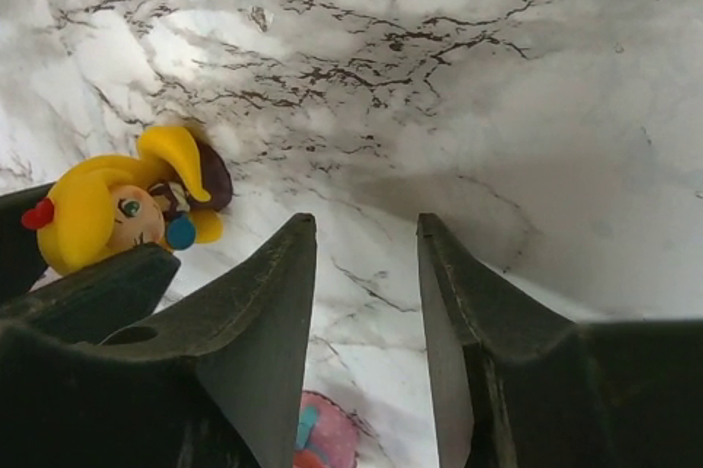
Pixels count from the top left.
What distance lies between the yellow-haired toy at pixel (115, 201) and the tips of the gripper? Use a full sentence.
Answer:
The straight-line distance between the gripper tips and the yellow-haired toy at pixel (115, 201) is 7.0 cm.
